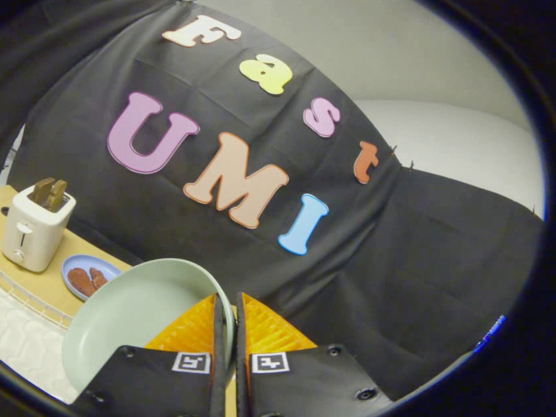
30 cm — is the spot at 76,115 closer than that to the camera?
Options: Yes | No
No
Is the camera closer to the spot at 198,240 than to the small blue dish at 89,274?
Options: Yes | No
No
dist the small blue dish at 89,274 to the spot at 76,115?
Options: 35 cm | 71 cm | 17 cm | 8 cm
71 cm
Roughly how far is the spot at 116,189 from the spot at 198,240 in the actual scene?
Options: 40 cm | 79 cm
40 cm
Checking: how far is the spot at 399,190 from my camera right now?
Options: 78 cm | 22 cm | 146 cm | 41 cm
146 cm
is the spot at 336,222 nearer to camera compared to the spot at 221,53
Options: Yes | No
No
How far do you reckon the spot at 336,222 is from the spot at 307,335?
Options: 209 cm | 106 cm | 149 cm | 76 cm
76 cm
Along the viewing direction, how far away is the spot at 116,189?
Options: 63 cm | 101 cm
63 cm
